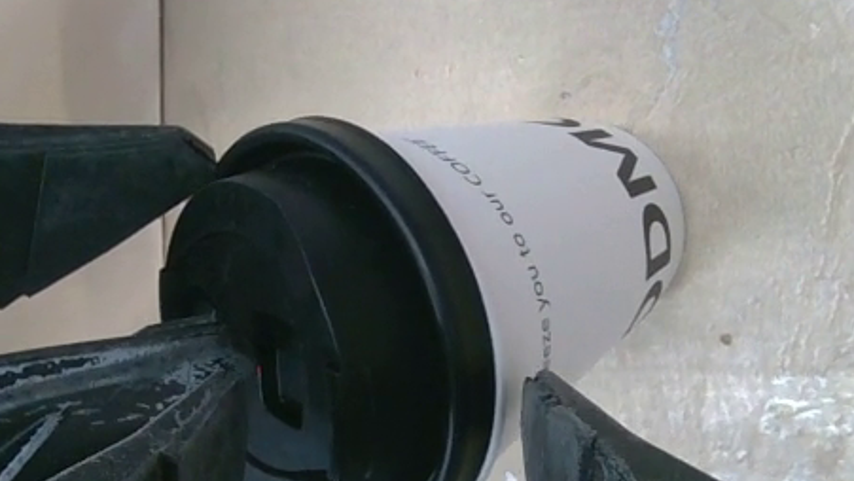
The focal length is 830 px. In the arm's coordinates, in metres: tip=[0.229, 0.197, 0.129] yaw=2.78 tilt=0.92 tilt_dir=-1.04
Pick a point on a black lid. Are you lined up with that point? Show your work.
Black lid: pixel (319, 252)
Where the gripper would land if lowered straight down: (383, 387)
Error right in the picture: about -0.010 m
Error up in the picture: about 0.024 m
Picture right, in the arm's axes = (cos(yaw), sin(yaw)) = (cos(2.78), sin(2.78)) = (-0.935, 0.354)
Picture up, in the arm's axes = (-sin(yaw), cos(yaw)) = (-0.354, -0.935)
Move = error right * picture right + error up * picture up = -0.010 * (-0.935, 0.354) + 0.024 * (-0.354, -0.935) = (0.001, -0.026) m
New position = tip + move = (0.229, 0.197) + (0.001, -0.026) = (0.230, 0.171) m
Length of the move = sqrt(0.001^2 + (-0.026)^2) = 0.026 m
Lined up (within 0.02 m)? 0.026 >= 0.02, so no
